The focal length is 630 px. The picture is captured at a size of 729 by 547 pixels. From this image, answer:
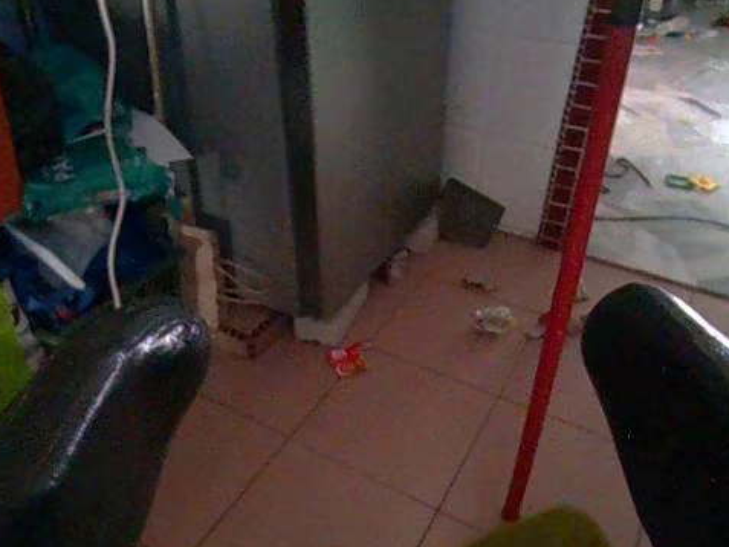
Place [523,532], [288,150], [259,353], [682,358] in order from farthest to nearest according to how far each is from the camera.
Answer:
[259,353] → [288,150] → [523,532] → [682,358]

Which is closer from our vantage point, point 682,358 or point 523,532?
point 682,358

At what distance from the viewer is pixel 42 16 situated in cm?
113.1

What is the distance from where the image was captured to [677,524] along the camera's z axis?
77 mm

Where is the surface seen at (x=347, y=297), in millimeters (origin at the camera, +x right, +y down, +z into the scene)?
(-35, 49, 1289)

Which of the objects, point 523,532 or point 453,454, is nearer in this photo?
point 523,532

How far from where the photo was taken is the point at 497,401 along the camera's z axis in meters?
1.18

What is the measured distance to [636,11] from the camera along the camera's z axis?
50.2cm

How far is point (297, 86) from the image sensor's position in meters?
0.96

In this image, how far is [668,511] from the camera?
3.10 inches

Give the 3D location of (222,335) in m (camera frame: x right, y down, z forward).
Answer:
(-0.288, 0.125, 1.254)

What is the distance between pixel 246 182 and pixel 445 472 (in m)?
0.61

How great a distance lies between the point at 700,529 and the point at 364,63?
1.09 meters

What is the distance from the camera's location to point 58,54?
1042 mm

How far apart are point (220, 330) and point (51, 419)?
1213 millimetres

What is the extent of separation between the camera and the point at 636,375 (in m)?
0.09

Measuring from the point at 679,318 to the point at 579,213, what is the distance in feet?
1.76

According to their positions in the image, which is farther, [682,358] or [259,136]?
[259,136]

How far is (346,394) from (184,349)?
3.650ft

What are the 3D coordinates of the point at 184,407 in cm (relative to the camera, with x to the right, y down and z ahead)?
(-2.8, 2.1, 9.6)

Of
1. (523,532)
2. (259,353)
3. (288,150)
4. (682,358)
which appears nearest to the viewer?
(682,358)

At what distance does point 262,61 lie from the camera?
0.97 meters

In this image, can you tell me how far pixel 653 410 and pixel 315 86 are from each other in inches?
37.32
